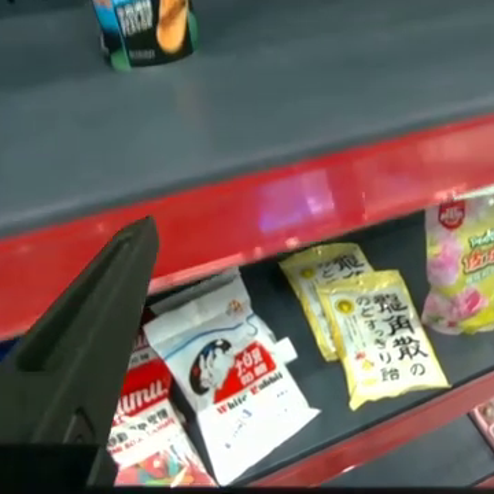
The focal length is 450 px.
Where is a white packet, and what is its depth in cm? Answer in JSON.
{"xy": [212, 340], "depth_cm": 56.7}
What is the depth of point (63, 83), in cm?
29.0
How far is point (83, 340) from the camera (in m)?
0.087
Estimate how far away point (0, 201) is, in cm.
20.0
